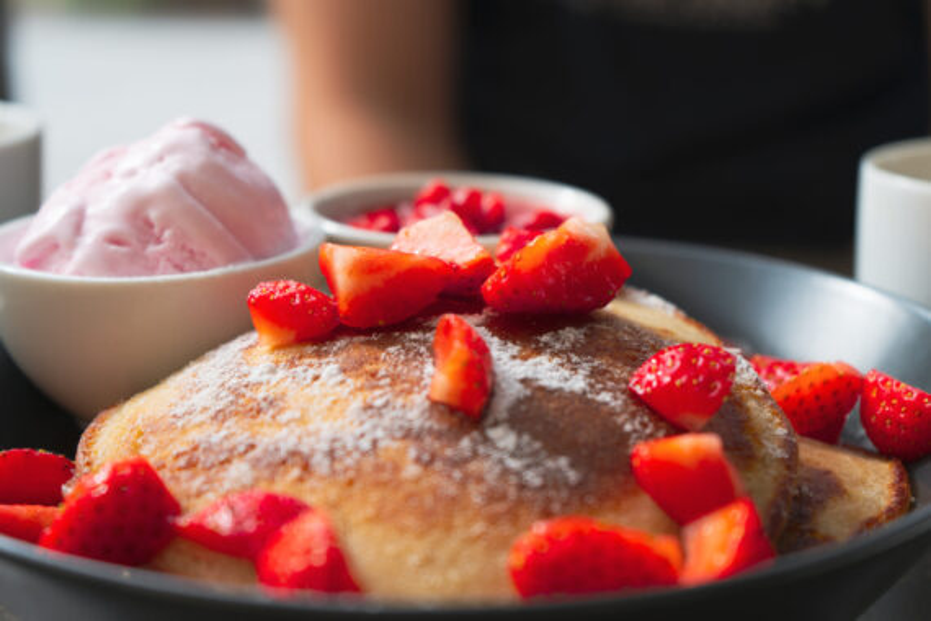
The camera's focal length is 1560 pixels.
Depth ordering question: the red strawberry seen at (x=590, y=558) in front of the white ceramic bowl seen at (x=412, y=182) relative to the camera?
yes
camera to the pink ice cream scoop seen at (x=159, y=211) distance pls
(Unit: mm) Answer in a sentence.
From the lens, the pink ice cream scoop seen at (x=159, y=211) is about 363 millimeters away.
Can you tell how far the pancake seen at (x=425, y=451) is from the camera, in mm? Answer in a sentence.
From the lens, the pancake seen at (x=425, y=451) is about 292 millimeters away.
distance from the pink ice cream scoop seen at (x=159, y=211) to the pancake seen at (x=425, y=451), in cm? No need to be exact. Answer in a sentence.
Measured in 3D, the distance from the pink ice cream scoop seen at (x=159, y=211) to the pancake seen at (x=425, y=451) is 11 centimeters.
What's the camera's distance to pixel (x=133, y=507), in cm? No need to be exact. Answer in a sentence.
The depth of pixel (x=133, y=507) is 29 centimeters.
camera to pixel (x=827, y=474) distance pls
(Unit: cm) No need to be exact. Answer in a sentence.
The range from the camera to pixel (x=827, y=474) is 33 centimeters.
